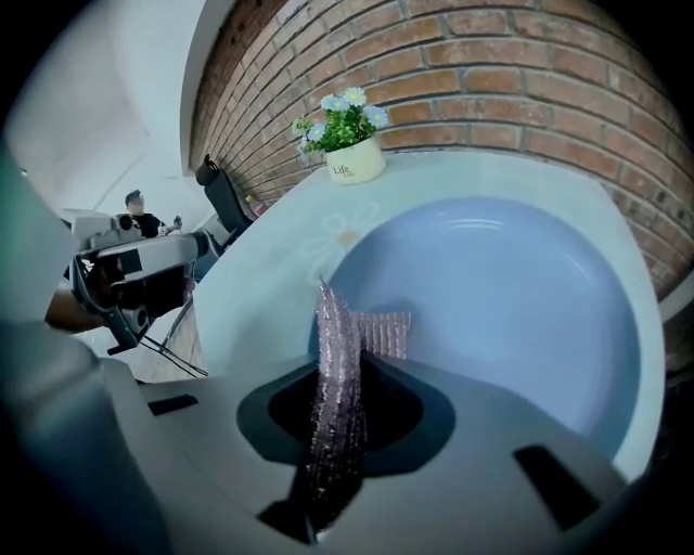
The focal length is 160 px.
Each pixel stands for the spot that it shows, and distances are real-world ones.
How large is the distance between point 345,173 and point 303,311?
28.3 cm

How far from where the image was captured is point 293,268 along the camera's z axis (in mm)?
224

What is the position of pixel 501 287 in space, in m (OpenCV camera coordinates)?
(0.121, 0.011, 0.103)

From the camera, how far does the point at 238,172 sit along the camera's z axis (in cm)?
92.1

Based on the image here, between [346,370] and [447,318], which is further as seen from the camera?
[447,318]

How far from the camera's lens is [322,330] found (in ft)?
0.311

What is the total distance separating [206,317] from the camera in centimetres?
24.7

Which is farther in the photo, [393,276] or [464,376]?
[393,276]

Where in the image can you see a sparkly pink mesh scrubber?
(338, 336)

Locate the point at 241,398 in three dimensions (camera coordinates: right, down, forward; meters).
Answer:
(-0.114, 0.132, 0.132)

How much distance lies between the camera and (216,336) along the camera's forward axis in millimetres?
204

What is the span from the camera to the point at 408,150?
349 millimetres

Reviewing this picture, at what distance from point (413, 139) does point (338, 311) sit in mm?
446

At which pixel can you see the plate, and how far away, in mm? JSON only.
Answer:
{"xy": [498, 292], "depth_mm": 102}

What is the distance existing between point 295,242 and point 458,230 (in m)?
0.232

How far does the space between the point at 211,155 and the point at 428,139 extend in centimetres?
153.2

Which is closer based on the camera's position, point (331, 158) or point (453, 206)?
point (453, 206)

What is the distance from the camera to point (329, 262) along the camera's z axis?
0.662 ft

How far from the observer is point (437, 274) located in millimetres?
132
